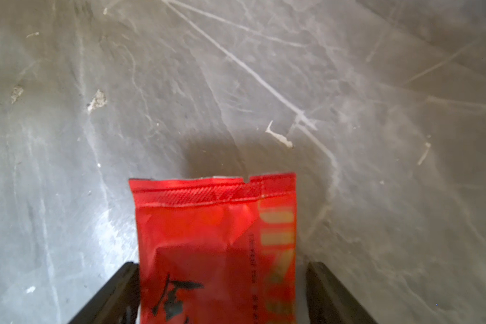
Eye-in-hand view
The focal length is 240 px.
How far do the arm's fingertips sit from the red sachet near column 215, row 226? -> About 2.8 cm.
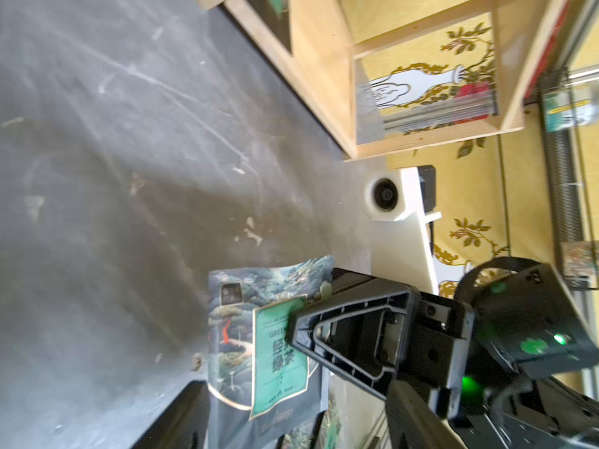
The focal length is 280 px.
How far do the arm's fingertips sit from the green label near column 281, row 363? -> About 4.6 cm.
